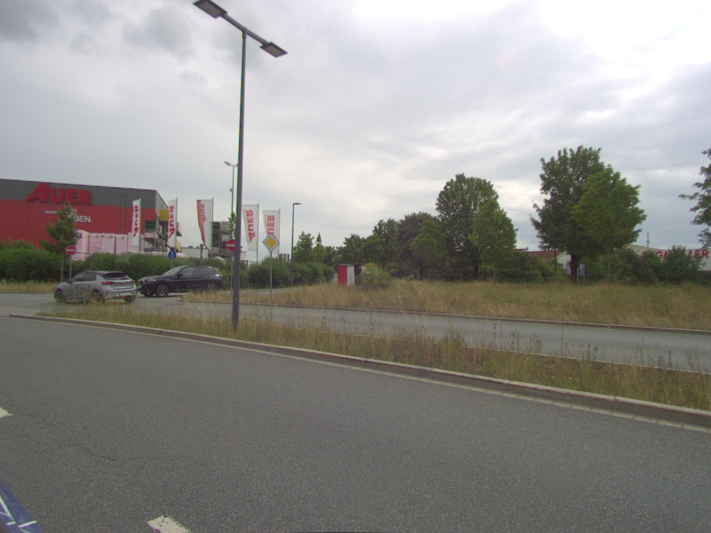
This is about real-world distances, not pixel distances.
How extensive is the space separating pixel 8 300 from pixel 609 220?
108ft

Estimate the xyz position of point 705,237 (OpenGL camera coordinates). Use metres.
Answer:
(20.42, 1.65, -26.49)

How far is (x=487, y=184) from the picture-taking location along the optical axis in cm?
5351

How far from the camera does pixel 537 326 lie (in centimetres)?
1113

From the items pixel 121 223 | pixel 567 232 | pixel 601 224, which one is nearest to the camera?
pixel 601 224

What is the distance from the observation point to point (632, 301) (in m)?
15.8

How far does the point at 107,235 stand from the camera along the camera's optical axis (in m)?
53.9

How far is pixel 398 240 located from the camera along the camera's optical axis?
6623cm

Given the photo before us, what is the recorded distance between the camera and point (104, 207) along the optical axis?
177ft

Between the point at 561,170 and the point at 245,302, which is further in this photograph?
the point at 561,170

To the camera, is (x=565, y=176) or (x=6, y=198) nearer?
(x=565, y=176)

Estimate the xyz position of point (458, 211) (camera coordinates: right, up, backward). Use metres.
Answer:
(12.43, 6.51, -54.06)

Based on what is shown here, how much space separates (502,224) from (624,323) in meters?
26.9

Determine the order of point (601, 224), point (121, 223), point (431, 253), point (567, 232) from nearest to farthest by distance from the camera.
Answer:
point (601, 224)
point (567, 232)
point (431, 253)
point (121, 223)

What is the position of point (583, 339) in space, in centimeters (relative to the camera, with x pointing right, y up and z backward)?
(468, -145, -926)

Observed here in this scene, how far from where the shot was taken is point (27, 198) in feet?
169

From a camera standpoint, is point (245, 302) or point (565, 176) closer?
point (245, 302)

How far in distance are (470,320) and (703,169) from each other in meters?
22.3

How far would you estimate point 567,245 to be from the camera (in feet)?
118

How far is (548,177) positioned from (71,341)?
37.7 m

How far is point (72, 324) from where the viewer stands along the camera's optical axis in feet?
37.2

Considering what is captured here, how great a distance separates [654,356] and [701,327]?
350 cm

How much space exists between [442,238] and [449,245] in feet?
11.6
